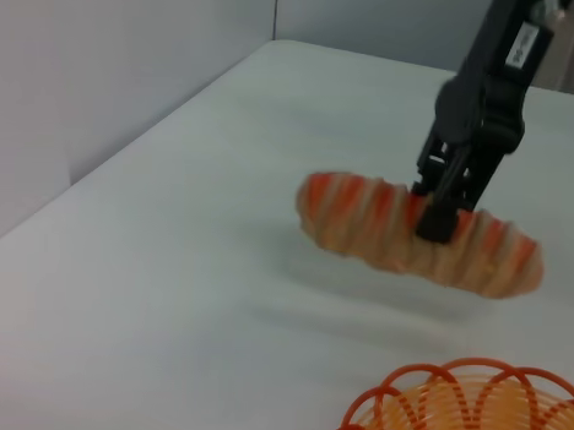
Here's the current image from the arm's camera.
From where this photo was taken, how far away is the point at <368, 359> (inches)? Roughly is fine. Close to 17 in.
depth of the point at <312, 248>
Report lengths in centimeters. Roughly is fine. Maybe 52 cm.
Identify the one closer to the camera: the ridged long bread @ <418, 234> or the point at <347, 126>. The closer one is the ridged long bread @ <418, 234>.
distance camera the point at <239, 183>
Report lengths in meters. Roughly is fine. I'd say 0.59 m.
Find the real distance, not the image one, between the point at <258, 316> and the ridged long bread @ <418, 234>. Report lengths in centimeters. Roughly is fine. Looks like 11 cm.
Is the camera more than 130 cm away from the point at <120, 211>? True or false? False
